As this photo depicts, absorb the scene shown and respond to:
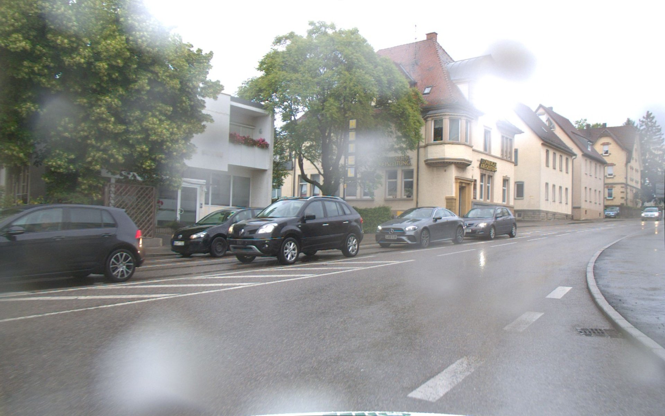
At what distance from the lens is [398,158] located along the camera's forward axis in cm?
4107

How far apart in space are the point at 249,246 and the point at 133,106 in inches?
326

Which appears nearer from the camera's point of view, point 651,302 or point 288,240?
point 651,302

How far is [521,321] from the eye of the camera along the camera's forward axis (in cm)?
731

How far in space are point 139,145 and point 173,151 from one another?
58.7 inches

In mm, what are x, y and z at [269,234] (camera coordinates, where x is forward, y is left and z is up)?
(13753, 1682, -697)

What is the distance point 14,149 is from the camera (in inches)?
673

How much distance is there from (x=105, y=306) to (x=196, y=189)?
863 inches

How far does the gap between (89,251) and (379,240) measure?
11.8 metres

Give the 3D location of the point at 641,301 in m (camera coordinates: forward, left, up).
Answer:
(8.17, -4.44, -1.35)

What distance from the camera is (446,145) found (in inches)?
1503

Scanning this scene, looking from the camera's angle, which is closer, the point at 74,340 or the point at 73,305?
the point at 74,340

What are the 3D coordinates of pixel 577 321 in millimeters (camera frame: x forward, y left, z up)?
(7357, -3153, -1461)

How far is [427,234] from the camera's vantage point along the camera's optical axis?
20207 millimetres

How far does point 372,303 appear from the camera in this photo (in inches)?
328

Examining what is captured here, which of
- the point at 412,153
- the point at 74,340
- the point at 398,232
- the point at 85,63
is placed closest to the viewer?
the point at 74,340

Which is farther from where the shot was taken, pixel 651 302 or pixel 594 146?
pixel 594 146

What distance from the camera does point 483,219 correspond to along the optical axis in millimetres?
24952

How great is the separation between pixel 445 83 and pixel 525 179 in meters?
17.2

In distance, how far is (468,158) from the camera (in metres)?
38.8

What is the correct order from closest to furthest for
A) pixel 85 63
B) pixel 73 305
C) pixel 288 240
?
pixel 73 305, pixel 288 240, pixel 85 63

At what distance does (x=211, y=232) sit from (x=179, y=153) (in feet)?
12.6

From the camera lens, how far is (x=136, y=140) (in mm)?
18864
